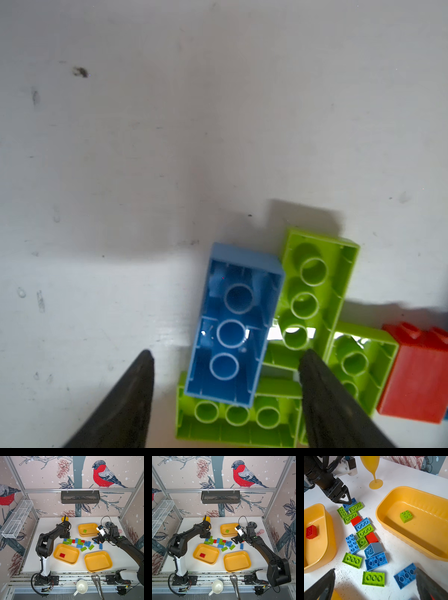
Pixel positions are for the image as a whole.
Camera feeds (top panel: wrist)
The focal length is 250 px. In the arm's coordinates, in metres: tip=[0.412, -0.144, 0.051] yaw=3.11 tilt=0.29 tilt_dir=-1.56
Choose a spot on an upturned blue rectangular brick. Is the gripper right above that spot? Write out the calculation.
Upturned blue rectangular brick: pixel (235, 322)
Going straight down, the gripper lands at: (224, 334)
Offset right in the picture: about 0.005 m
Offset up in the picture: about 0.004 m
Picture right, in the arm's axes = (cos(yaw), sin(yaw)) = (cos(3.11), sin(3.11)) = (-1.000, 0.032)
Picture up, in the arm's axes = (-sin(yaw), cos(yaw)) = (-0.032, -1.000)
Move = offset right * picture right + offset up * picture up = 0.005 * (-1.000, 0.032) + 0.004 * (-0.032, -1.000) = (-0.005, -0.004) m
Goal = tip + move = (0.412, -0.144) + (-0.005, -0.004) = (0.407, -0.148) m
Distance to move = sqrt((-0.005)^2 + (-0.004)^2) = 0.006 m
Lined up (within 0.02 m)? 0.006 < 0.02, so yes
